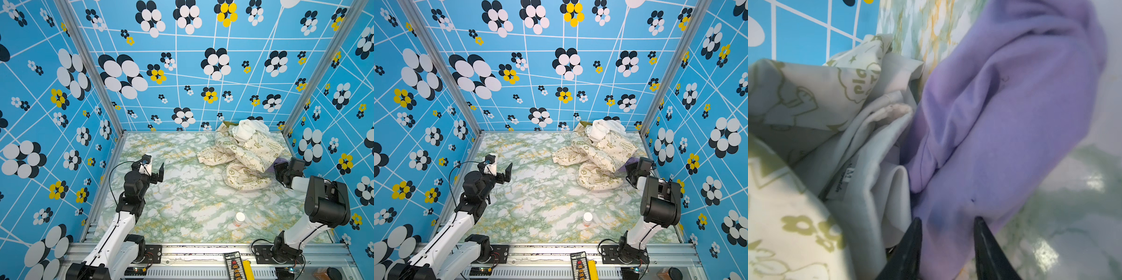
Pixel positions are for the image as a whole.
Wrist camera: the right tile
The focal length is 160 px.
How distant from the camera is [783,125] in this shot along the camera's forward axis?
4.06 inches

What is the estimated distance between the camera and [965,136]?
92mm

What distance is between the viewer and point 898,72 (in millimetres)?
144

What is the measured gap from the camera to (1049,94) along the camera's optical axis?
6.1 centimetres

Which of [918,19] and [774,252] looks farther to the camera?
[918,19]

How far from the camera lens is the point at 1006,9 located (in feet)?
0.205

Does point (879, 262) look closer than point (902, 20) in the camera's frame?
Yes

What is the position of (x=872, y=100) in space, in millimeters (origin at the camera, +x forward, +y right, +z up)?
(130, -50, 30)

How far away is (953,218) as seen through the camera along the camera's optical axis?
0.088 metres

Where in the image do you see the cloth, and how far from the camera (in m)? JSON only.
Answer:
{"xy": [1013, 109], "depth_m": 0.071}

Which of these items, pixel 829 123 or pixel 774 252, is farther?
pixel 829 123

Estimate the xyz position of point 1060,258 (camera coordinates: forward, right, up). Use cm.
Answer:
(8.2, 6.8, -6.0)

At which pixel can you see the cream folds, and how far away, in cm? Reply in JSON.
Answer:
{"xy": [782, 121], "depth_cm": 10.0}

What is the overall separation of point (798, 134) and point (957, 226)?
118 mm

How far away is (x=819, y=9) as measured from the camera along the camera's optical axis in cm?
26.9

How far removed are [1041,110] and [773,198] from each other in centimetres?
11.8

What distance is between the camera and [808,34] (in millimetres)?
279

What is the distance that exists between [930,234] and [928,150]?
0.049 m

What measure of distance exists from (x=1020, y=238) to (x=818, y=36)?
39.4cm
